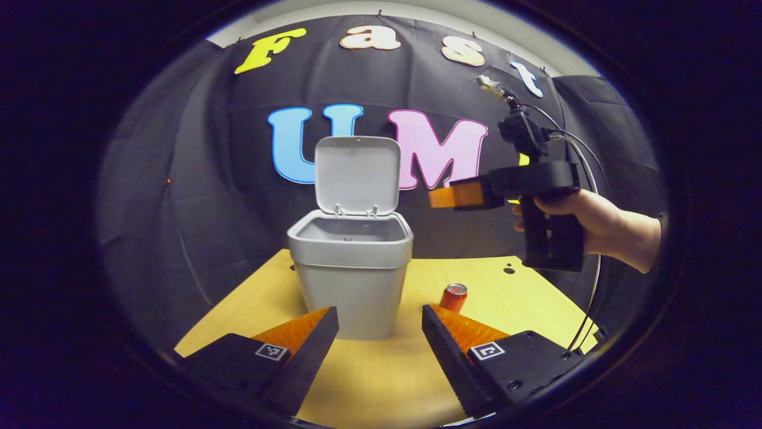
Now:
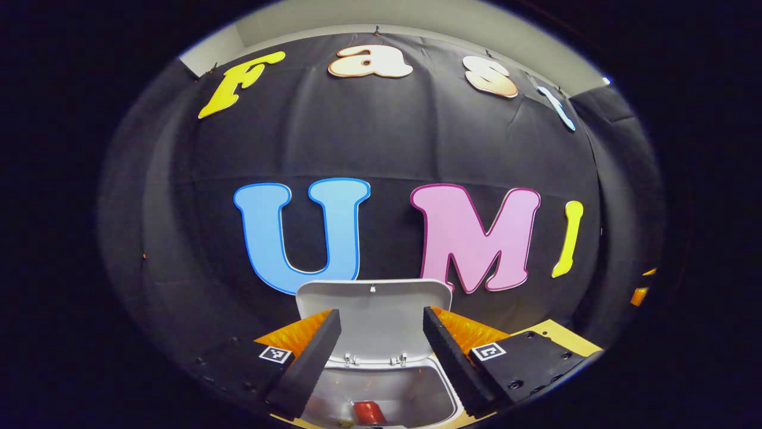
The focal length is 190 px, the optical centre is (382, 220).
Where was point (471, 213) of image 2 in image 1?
[429, 129]
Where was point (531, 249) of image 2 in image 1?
[481, 165]
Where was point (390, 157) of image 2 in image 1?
[377, 93]
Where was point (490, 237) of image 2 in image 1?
[443, 147]
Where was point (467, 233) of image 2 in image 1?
[426, 141]
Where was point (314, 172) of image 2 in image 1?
[327, 101]
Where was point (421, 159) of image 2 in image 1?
[397, 96]
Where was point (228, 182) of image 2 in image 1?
[264, 109]
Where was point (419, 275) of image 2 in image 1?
hidden
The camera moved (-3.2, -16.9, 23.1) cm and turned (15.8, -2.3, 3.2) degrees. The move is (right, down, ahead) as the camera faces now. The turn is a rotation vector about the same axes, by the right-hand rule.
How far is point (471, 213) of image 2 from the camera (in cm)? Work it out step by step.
In image 1: (429, 129)
Lens distortion: too large to triangulate
Depth by eye: about 38.7 cm
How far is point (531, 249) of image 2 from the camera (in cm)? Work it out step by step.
In image 1: (481, 165)
Lens distortion: too large to triangulate
Depth by eye: about 40.8 cm
